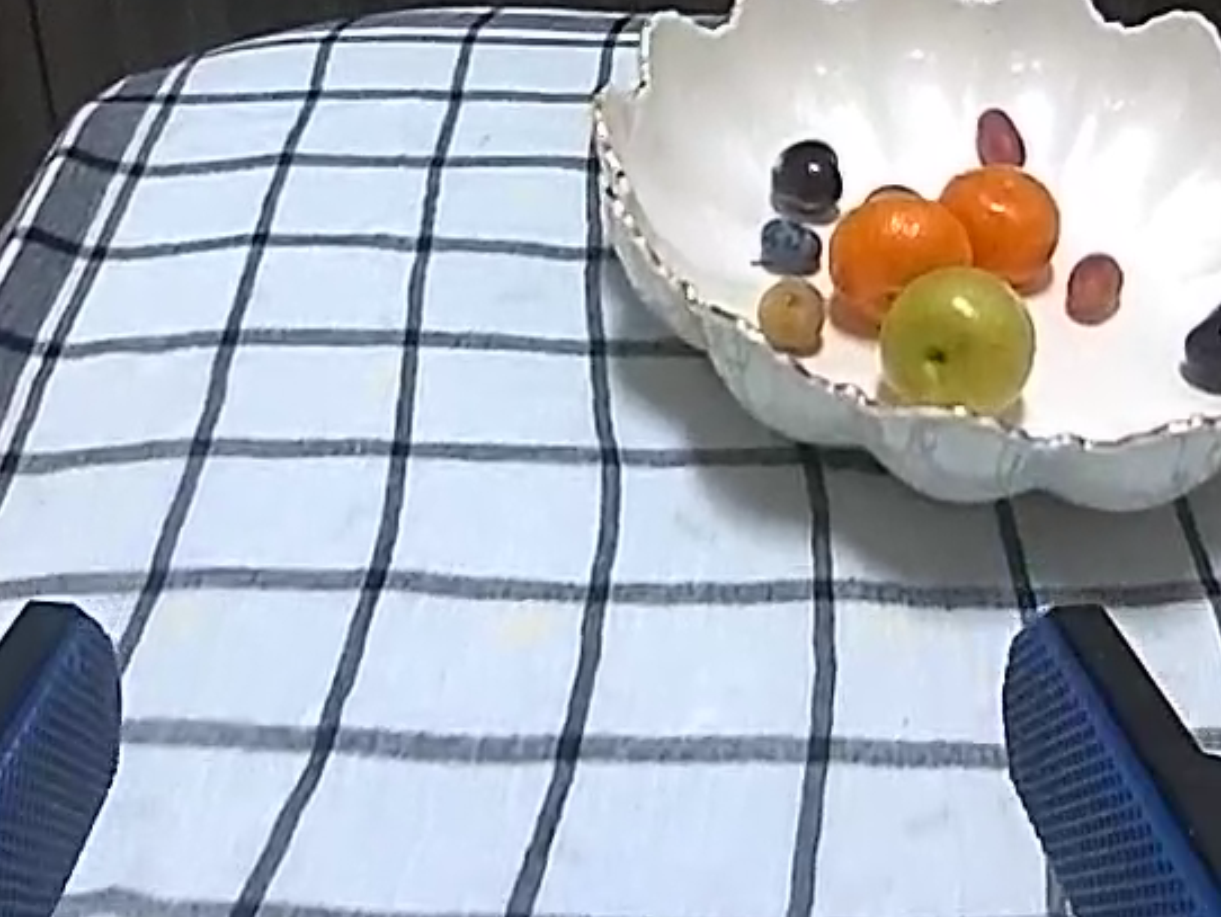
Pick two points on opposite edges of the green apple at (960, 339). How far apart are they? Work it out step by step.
Real size ~ 4.6 cm
Endpoints: (884, 326), (1033, 353)
Size in the image = sqrt((1033 - 884)**2 + (353 - 326)**2) = 151 px
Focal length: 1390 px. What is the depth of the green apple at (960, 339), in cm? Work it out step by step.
Depth = focal length * real size / size in the image = 1390 * 4.6 / 151 = 42.3 cm
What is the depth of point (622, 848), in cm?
30.3
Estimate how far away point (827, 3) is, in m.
0.54
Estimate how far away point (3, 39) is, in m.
0.91
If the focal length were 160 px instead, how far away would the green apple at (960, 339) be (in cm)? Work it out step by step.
Depth = focal length * real size / size in the image = 160 * 4.6 / 151 = 4.9 cm
